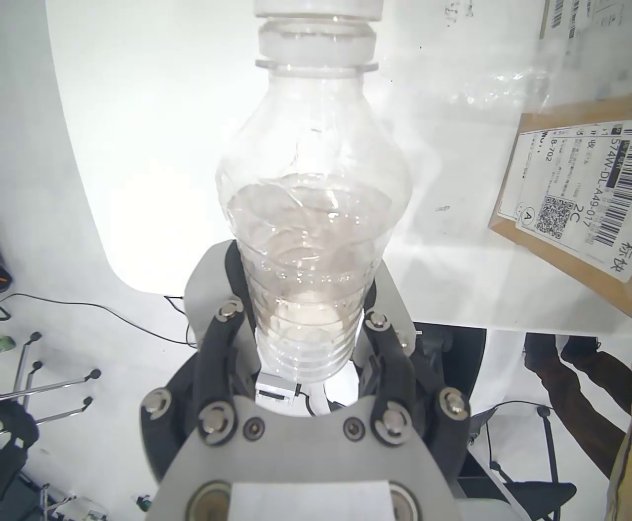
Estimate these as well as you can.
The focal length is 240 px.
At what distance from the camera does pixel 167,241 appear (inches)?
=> 11.7 inches
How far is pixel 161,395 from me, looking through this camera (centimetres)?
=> 6.8 centimetres
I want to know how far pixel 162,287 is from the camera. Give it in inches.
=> 13.1 inches
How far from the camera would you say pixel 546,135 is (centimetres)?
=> 16.8 centimetres
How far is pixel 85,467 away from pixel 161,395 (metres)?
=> 3.652 metres
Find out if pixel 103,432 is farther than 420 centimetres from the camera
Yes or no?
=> no
